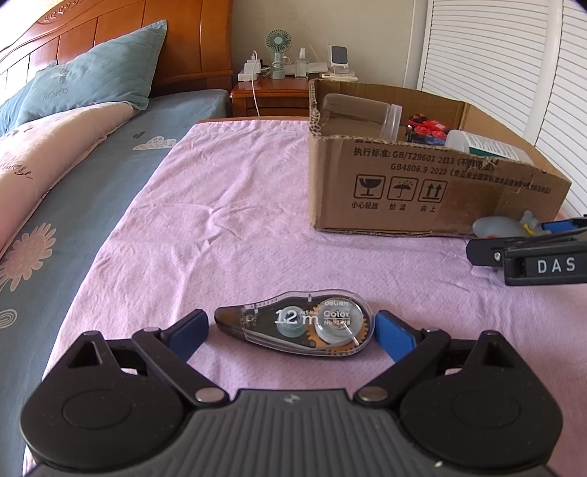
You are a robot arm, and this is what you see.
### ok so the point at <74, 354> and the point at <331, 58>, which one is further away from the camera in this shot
The point at <331, 58> is more distant.

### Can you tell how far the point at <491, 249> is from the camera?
0.141 metres from the camera.

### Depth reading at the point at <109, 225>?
I'd estimate 0.348 metres.

